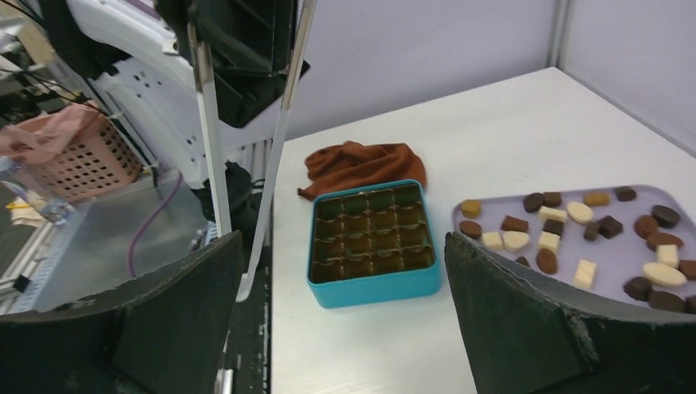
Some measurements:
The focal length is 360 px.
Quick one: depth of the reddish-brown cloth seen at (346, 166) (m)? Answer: 0.672 m
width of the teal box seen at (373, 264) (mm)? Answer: 180 mm
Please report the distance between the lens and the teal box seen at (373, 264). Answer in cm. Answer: 49.6 cm
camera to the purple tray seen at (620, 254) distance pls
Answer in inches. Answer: 18.3 in
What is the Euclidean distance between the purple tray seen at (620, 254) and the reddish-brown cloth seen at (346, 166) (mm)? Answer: 438 mm
